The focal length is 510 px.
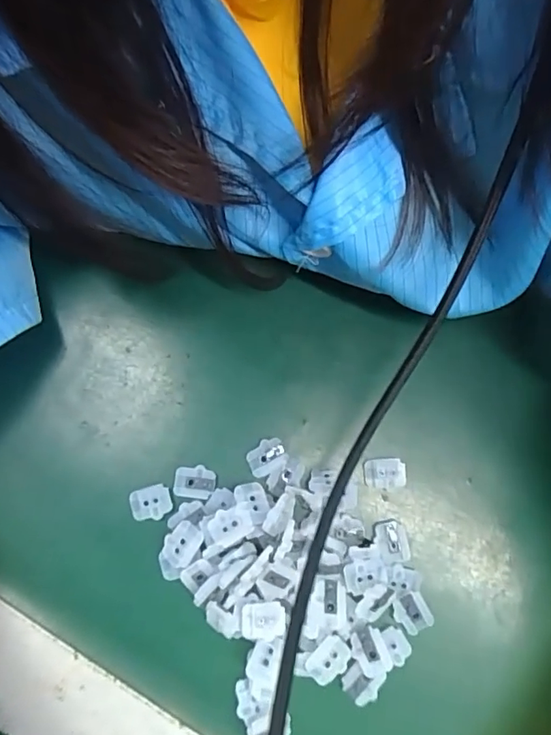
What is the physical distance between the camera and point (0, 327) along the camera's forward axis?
0.253 m

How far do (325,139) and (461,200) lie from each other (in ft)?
0.220

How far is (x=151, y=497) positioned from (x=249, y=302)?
12.3 cm

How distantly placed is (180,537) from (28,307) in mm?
144

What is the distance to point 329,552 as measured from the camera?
259mm

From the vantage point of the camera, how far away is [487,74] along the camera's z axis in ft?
0.608

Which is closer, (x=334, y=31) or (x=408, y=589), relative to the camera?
(x=334, y=31)

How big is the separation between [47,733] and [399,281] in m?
0.280

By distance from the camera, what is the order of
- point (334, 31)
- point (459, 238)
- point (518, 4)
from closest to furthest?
point (518, 4), point (334, 31), point (459, 238)

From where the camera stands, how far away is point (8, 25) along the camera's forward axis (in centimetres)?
15.5

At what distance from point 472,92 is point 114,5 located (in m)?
0.132

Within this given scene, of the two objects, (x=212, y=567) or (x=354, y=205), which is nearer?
(x=354, y=205)

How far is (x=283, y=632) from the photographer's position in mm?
251

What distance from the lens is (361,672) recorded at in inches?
9.98

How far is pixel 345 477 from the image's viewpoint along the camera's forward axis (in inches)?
8.87

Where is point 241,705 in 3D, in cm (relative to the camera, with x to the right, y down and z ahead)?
(-1.7, 16.7, 25.2)

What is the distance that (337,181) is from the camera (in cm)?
21.4

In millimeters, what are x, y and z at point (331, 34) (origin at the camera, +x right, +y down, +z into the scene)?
(22, -133, 204)

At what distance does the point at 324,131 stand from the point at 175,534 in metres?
0.208

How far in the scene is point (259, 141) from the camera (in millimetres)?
212

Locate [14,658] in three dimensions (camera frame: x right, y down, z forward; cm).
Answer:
(-13.3, 14.8, 26.0)

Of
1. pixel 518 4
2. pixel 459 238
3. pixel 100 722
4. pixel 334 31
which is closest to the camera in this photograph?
pixel 518 4

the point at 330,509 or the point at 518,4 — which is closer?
the point at 518,4
